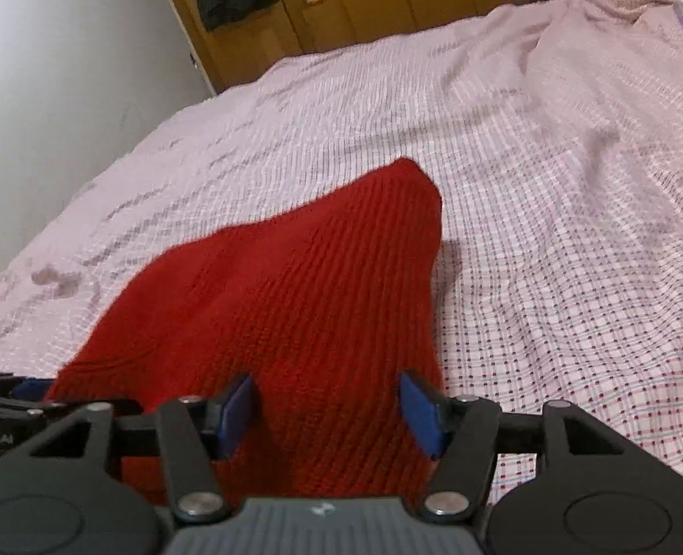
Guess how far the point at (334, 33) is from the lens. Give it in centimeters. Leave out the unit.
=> 281
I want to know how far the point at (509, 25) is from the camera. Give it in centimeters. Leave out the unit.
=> 97
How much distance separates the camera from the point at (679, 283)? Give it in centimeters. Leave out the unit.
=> 19
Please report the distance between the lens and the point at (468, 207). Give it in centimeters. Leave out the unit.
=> 32
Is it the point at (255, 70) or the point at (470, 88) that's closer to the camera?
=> point at (470, 88)
